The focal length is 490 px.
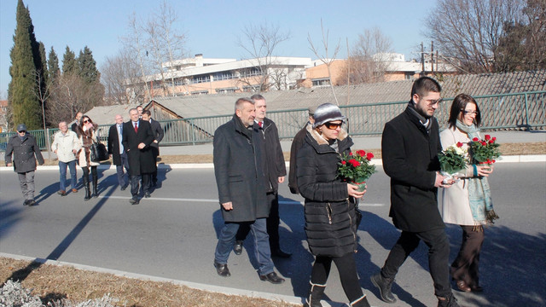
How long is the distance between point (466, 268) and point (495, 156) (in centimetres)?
119

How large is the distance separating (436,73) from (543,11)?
23.4 ft

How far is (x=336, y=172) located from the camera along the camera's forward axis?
3.85m

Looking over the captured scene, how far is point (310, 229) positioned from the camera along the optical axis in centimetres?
387

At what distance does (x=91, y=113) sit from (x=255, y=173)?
32.7 meters

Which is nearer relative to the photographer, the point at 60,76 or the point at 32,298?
the point at 32,298

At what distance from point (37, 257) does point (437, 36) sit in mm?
33515

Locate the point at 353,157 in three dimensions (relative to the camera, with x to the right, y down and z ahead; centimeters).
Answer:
(62, 3, 374)

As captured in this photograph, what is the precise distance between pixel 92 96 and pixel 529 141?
44.0 metres

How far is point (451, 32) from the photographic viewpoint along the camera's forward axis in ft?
111

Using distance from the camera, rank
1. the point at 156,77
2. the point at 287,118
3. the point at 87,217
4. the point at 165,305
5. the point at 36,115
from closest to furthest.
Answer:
the point at 165,305
the point at 87,217
the point at 287,118
the point at 36,115
the point at 156,77

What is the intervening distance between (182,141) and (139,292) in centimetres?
1810

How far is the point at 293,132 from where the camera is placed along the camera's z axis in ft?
66.4

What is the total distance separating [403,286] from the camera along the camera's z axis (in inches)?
194

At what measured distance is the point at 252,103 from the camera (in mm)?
5371

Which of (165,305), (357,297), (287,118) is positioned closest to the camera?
(357,297)

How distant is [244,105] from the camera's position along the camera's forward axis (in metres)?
5.30

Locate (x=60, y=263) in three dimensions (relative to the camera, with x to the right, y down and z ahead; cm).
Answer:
(-268, 140, 618)

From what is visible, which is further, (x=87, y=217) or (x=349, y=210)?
(x=87, y=217)

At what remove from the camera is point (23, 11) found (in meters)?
42.7

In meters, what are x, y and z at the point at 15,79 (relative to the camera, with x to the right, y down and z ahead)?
(-21.85, -6.27, 41.53)

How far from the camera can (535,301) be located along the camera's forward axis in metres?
4.36

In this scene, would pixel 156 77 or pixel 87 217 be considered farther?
pixel 156 77
